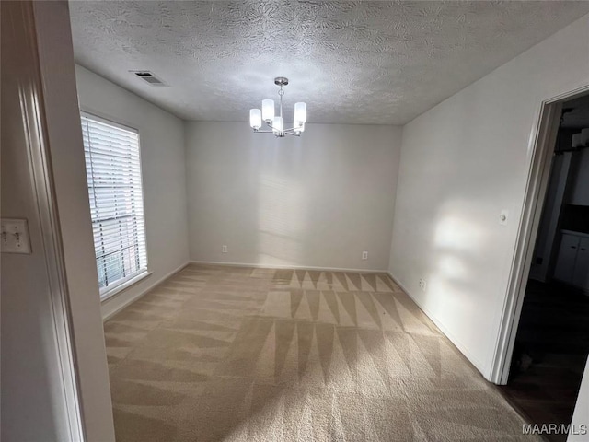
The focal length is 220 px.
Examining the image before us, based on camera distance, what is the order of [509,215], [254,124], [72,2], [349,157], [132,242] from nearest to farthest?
[72,2]
[509,215]
[254,124]
[132,242]
[349,157]

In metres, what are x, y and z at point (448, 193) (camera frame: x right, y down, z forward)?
(1.66, -0.29, 2.40)

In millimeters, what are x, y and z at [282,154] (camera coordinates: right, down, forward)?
(-209, -1124, 3756)

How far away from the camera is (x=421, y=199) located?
2977 millimetres

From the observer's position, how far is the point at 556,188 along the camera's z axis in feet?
11.7

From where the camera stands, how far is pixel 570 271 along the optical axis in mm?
3414

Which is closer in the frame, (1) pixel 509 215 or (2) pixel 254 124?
(1) pixel 509 215

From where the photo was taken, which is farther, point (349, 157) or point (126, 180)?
point (349, 157)

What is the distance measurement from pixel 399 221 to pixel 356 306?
159 cm

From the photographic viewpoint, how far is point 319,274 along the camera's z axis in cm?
385

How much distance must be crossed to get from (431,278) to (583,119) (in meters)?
3.15

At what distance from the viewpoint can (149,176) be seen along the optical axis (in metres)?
3.00

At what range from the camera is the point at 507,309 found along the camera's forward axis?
1.67 meters

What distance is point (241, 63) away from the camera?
6.18 ft

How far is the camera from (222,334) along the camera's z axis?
2.25 m

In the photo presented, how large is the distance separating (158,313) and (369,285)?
2.87 meters

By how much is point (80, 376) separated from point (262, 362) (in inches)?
51.5

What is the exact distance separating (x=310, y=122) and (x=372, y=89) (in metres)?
1.43

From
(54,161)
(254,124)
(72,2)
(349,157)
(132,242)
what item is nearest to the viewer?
(54,161)

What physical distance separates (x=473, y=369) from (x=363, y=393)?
40.9 inches

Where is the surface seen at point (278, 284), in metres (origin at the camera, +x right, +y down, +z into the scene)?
(-0.25, 0.97, 3.44)

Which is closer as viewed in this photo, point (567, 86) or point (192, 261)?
point (567, 86)

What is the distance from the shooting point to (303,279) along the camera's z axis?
143 inches
